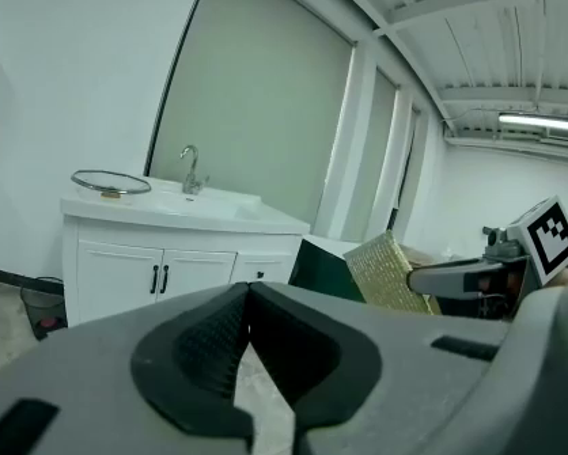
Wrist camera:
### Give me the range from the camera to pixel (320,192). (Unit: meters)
It's roughly 2.042m from the lens.

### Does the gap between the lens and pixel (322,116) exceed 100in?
nope

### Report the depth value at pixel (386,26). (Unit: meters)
Pixel (386,26) sits about 1.415m away.

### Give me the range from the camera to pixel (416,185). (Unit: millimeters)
Its depth is about 3181mm.

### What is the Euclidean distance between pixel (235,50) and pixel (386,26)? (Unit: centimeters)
Roughly 165.7cm.

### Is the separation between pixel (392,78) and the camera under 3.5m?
yep

